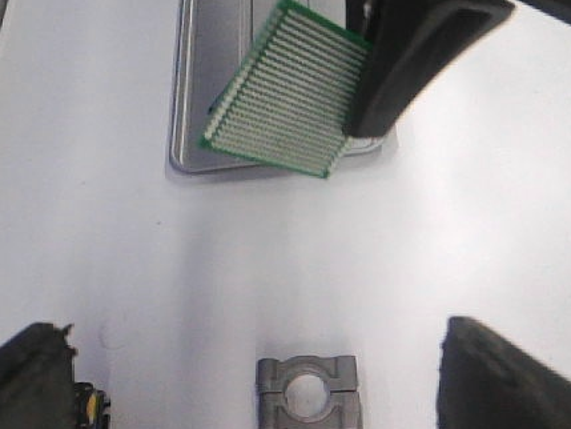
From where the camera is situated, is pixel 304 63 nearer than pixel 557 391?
No

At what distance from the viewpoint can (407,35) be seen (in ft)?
0.796

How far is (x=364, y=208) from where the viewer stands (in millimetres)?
403

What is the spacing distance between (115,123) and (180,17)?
0.103 meters

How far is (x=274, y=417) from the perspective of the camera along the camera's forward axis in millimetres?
336

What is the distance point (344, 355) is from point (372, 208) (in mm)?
94

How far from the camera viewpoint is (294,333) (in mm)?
368

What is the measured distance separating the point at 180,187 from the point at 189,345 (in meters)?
0.109

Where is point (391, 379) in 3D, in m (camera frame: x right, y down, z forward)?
(0.056, 0.086, 0.349)

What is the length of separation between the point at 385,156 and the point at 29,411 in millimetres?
347

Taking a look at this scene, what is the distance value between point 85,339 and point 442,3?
0.882 ft

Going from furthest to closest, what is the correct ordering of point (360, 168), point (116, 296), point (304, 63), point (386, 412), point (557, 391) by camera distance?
point (360, 168) > point (116, 296) > point (386, 412) > point (304, 63) > point (557, 391)

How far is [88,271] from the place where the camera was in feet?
1.319

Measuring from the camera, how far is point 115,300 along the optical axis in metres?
0.390

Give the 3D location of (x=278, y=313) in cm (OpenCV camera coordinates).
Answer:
(-0.4, 5.7, 37.5)

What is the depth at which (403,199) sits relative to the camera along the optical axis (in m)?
0.403

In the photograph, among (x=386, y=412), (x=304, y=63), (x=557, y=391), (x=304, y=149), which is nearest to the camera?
(x=557, y=391)

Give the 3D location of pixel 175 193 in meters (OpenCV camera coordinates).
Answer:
(-0.072, -0.013, 0.424)

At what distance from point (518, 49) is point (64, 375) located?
41.5 centimetres

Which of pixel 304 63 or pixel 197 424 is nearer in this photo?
pixel 304 63

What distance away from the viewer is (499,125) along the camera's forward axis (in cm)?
42.2

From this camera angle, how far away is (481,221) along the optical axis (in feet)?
1.278
